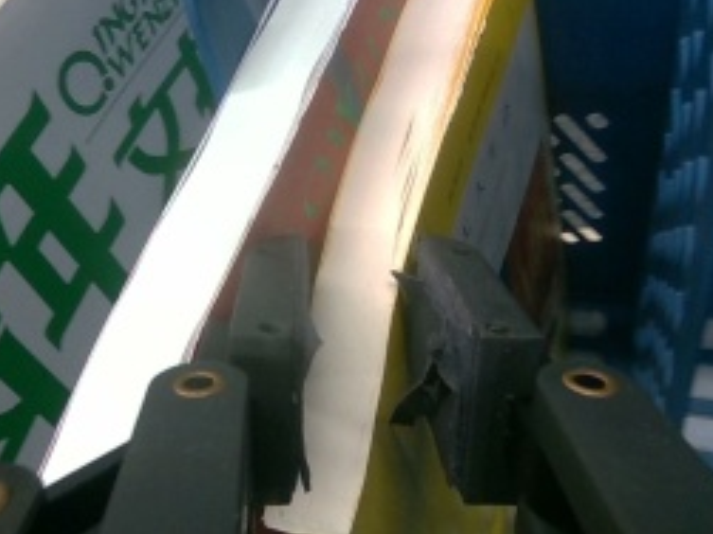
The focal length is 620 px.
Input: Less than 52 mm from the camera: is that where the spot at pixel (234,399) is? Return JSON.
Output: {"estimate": false}
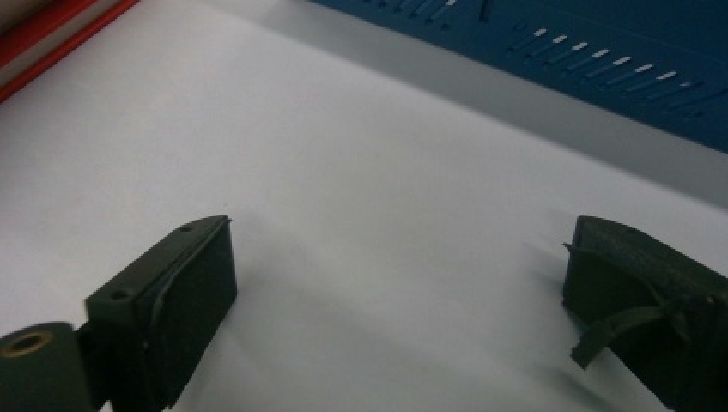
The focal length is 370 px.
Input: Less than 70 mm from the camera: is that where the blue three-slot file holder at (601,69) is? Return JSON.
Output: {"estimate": false}
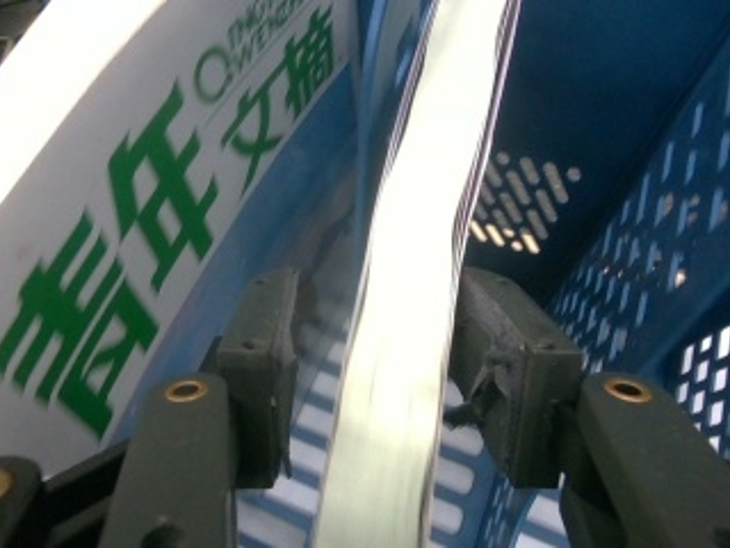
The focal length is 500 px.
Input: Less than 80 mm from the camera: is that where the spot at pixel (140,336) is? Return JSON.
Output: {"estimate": false}
